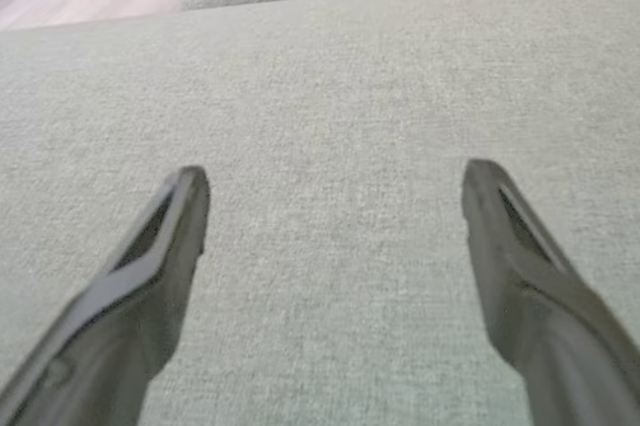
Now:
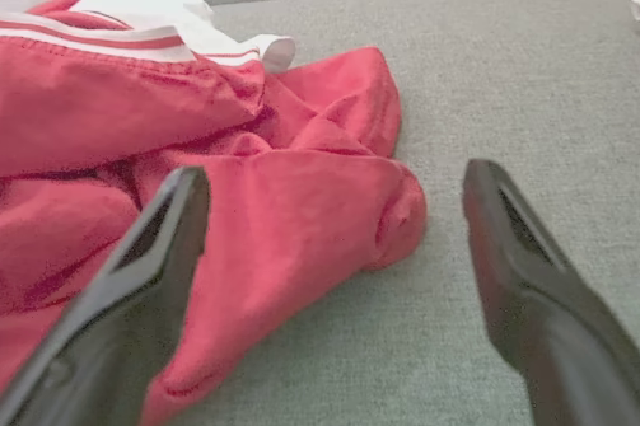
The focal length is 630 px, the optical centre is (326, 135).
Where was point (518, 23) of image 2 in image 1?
out of view
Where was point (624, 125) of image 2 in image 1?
out of view
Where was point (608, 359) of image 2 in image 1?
on the gripper
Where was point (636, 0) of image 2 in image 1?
out of view
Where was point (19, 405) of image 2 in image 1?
on the gripper
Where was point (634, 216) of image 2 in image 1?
out of view
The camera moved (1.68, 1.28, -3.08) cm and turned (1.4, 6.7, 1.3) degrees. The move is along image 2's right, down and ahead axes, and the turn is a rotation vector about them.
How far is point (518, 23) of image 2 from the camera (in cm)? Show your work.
Match in image 1: out of view, so can't triangulate
Estimated depth ≈ 37.5 cm
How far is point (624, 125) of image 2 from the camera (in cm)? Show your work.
Match in image 1: out of view, so can't triangulate
Estimated depth ≈ 27.6 cm
